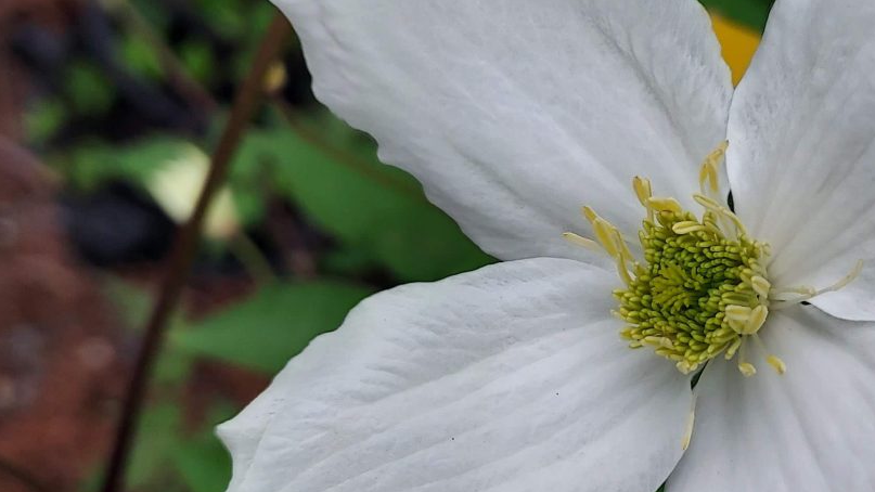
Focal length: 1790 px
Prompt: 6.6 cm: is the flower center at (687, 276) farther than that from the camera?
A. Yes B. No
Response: A

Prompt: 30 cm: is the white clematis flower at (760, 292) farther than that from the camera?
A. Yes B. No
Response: B

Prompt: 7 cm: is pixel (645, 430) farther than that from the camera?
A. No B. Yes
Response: B

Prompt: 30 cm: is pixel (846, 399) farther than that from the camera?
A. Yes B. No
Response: B

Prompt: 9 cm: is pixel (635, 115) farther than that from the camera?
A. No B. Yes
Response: B

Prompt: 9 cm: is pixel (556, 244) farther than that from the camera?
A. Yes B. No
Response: A

